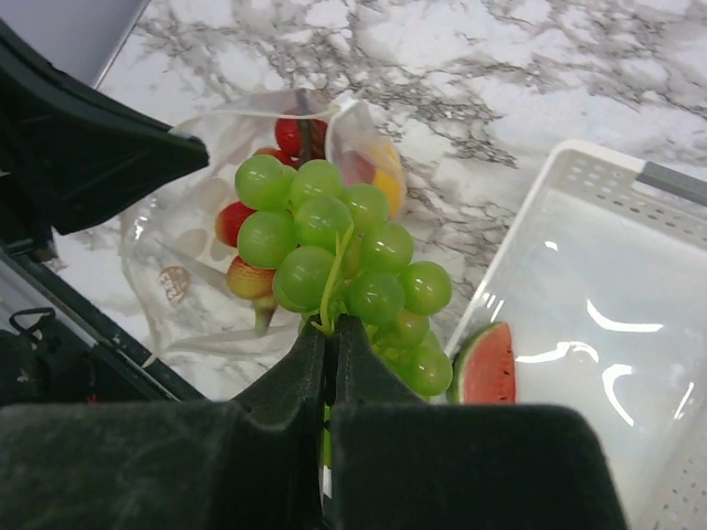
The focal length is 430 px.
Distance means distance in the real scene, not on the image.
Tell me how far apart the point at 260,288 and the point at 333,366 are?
8.83 inches

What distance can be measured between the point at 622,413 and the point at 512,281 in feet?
0.478

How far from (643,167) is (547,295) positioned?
13.4cm

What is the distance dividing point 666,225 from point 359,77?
1.121 feet

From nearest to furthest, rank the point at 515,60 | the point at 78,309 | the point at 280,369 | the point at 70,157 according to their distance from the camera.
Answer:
the point at 280,369
the point at 70,157
the point at 515,60
the point at 78,309

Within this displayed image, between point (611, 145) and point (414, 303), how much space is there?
366 millimetres

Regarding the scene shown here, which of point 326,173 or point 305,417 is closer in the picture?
point 305,417

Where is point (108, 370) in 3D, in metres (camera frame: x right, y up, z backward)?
(-0.294, -0.121, -0.509)

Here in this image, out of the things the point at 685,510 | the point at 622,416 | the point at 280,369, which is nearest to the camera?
the point at 280,369

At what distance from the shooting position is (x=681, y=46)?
15.94 inches

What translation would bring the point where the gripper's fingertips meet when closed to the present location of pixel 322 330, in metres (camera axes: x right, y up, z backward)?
(-0.004, 0.002, 0.025)

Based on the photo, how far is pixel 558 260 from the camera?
0.402 metres

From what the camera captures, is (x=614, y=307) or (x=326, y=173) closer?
(x=326, y=173)

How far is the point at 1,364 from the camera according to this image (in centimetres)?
40.7

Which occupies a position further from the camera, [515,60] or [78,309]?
[78,309]

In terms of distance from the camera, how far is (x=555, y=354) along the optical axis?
1.283ft

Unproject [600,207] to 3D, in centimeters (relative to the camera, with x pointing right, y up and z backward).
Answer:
(22.5, 5.7, -39.7)

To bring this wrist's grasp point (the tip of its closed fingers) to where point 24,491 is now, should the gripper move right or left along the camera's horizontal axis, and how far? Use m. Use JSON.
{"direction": "left", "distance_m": 0.017}

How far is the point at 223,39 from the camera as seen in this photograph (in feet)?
1.809

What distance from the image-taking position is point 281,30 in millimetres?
530

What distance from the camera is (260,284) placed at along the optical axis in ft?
1.041

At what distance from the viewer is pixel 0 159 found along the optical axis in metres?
0.174

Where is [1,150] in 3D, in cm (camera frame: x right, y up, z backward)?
(-14.4, 4.8, -17.4)

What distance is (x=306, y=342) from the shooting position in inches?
4.50

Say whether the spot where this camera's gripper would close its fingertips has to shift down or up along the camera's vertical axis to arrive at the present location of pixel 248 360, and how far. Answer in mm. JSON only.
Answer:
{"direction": "down", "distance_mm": 82}

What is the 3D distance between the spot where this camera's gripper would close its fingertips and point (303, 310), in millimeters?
22

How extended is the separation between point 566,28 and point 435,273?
0.423m
